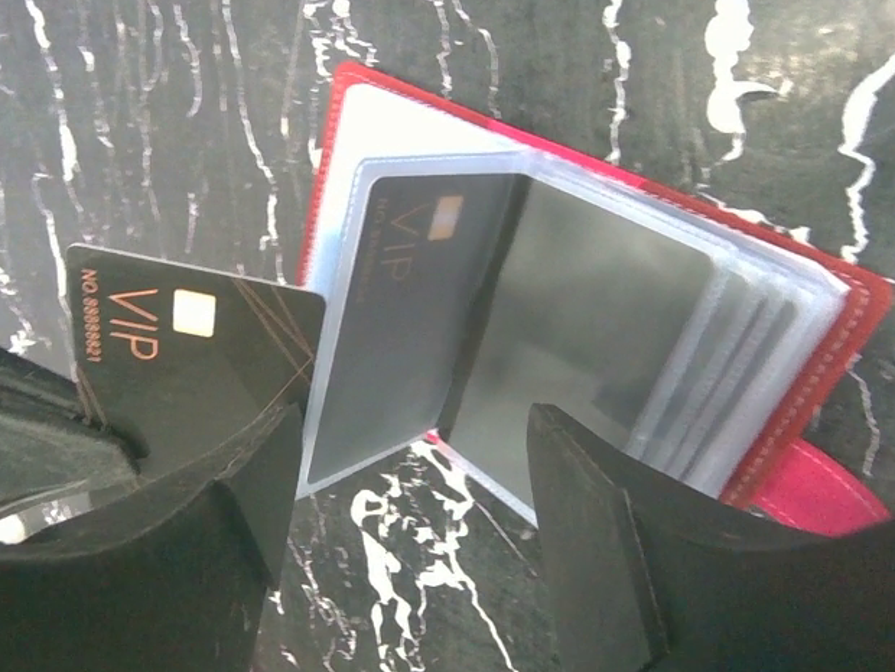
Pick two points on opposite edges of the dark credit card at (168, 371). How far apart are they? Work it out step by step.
Real size ≈ 5.3 cm
Endpoints: (75, 354), (305, 397)
Size in the image = √((305 − 75)² + (397 − 354)²) = 234 px
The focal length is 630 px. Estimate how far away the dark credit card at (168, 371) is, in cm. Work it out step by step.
Depth = focal length × real size / size in the image = 630 × 5.3 / 234 = 14.3 cm
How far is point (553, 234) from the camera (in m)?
0.154
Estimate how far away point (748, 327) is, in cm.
13.3
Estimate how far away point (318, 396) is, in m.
0.146
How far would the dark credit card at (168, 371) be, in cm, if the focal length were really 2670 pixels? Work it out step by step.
Depth = focal length × real size / size in the image = 2670 × 5.3 / 234 = 60.5 cm
